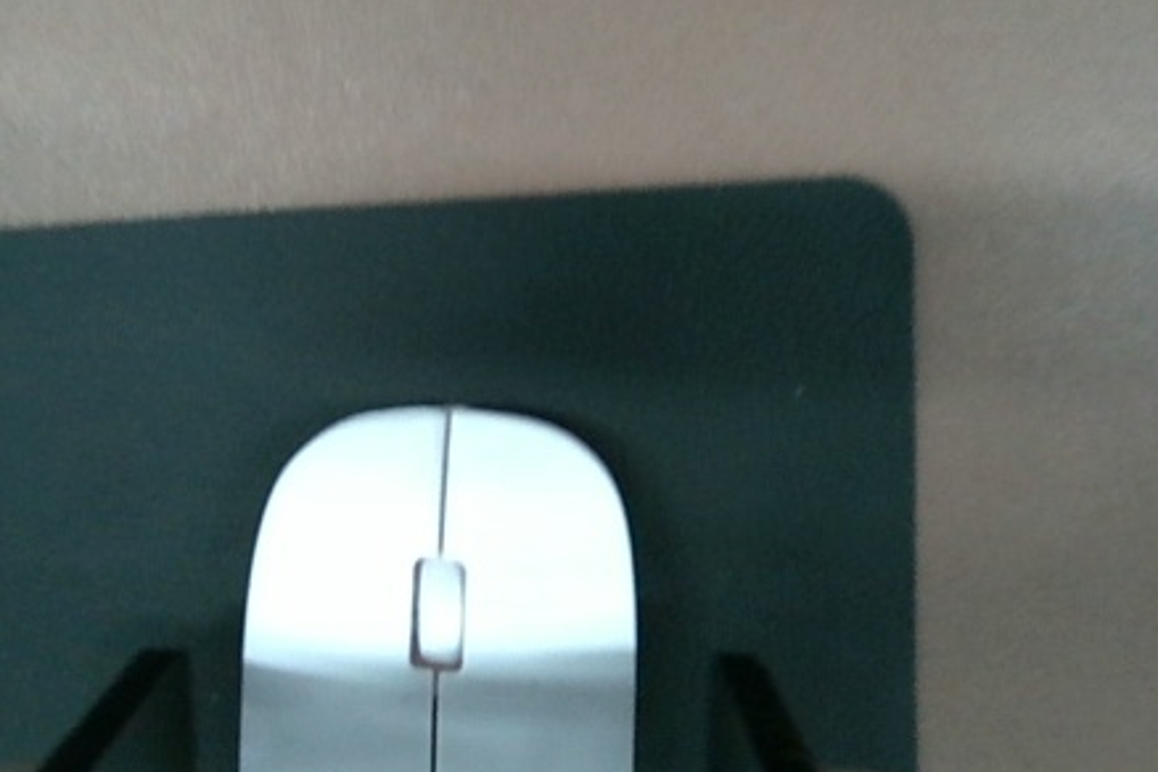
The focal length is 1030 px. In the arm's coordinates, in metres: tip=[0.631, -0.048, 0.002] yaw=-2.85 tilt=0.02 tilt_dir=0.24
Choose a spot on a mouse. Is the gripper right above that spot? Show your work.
Mouse: pixel (434, 683)
Spot straight below the gripper: (449, 724)
Gap right in the image ≈ 0.000 m
Gap up in the image ≈ 0.014 m
Image right, in the arm's axes = (cos(yaw), sin(yaw)) = (cos(-2.85), sin(-2.85)) = (-0.958, -0.287)
Image up, in the arm's axes = (-sin(yaw), cos(yaw)) = (0.287, -0.958)
Move = gap right * image right + gap up * image up = 0.000 * (-0.958, -0.287) + 0.014 * (0.287, -0.958) = (0.004, -0.013) m
Target = tip + move = (0.631, -0.048) + (0.004, -0.013) = (0.635, -0.061) m
Distance to move = sqrt(0.004^2 + (-0.013)^2) = 0.014 m
Lined up (within 0.02 m)? 0.014 < 0.02, so yes
